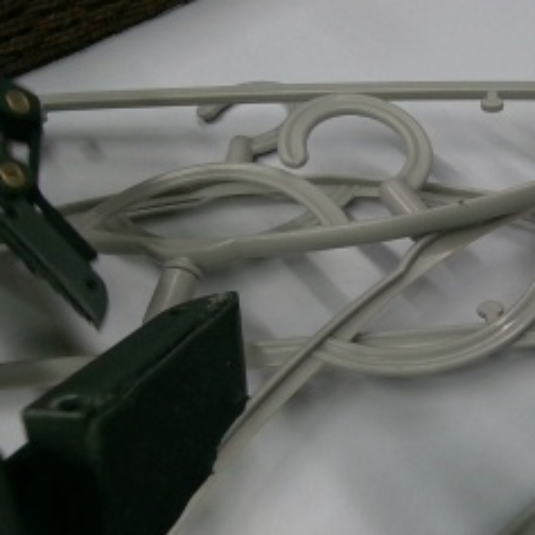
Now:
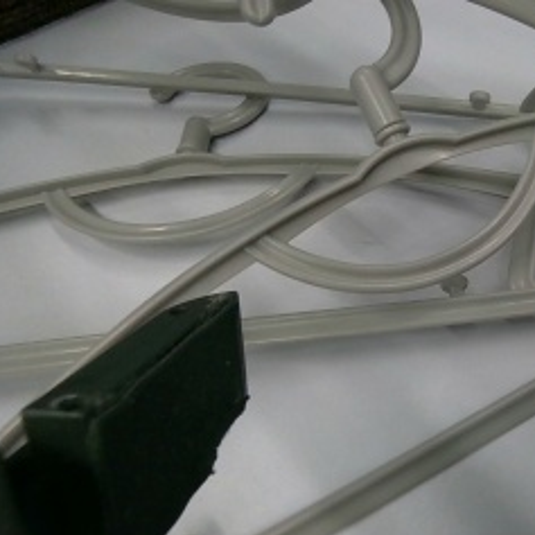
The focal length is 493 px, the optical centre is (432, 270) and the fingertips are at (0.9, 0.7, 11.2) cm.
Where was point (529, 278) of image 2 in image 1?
out of view
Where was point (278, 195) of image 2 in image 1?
[320, 214]
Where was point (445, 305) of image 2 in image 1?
[483, 331]
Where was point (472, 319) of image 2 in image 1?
[509, 346]
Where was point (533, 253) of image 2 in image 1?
out of view
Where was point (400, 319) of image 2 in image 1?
[440, 345]
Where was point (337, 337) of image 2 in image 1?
[379, 362]
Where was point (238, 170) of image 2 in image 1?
[280, 189]
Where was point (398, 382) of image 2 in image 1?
[438, 408]
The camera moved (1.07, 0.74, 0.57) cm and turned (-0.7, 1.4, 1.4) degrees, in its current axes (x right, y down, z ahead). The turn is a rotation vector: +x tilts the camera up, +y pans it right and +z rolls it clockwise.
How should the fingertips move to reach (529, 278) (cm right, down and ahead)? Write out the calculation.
Match in image 1: out of view, so can't triangulate
Depth by eye ≈ 18.9 cm
Right of the camera = (x - centre x) * depth / focal length = (529 - 432) * 18.9 / 493 = 3.7 cm
Down from the camera = (y - centre y) * depth / focal length = (278 - 270) * 18.9 / 493 = 0.3 cm
Offset = (right, down, depth) - fingertips = (3.7, 0.3, 18.9) - (0.9, 0.7, 11.2) = (2.8, -0.4, 7.7) cm
If I closed now, would that point be between the fingertips? no
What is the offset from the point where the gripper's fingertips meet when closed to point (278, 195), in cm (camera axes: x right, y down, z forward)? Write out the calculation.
Match in image 1: (320, 214)
Lens distortion: small
With the camera's turn undone = (320, 214) rotated by (0.7, -1.4, -1.4) degrees = (306, 210)
Shift in x = 306 - 278 = 28 px
Pixels from centre = 306 - 432 = -126 px
Depth = (focal length * move right - pixels from centre * move ahead) / shift = (493 * 1.07 - (-126) * 0.57) / 28 = (527.51 - (-71.82)) / 28 = 599.33 / 28 = 21.4 cm
Right of the camera = (x - centre x) * depth / focal length = (278 - 432) * 21.4 / 493 = -6.7 cm
Down from the camera = (y - centre y) * depth / focal length = (195 - 270) * 21.4 / 493 = -3.3 cm
Offset = (right, down, depth) - fingertips = (-6.7, -3.3, 21.4) - (0.9, 0.7, 11.2) = (-7.6, -4.0, 10.2) cm
If I closed now, would that point be between the fingertips? no
